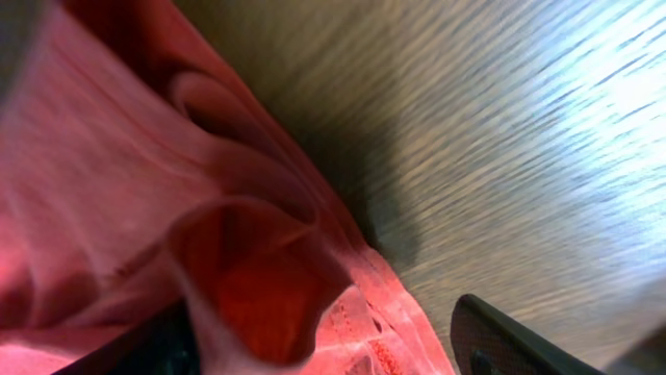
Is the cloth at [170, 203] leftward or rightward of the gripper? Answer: left
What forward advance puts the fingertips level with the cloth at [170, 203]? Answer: roughly 0.008m
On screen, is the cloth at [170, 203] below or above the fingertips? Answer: above
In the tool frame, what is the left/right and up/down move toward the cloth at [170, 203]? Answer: left 0.043m, up 0.029m
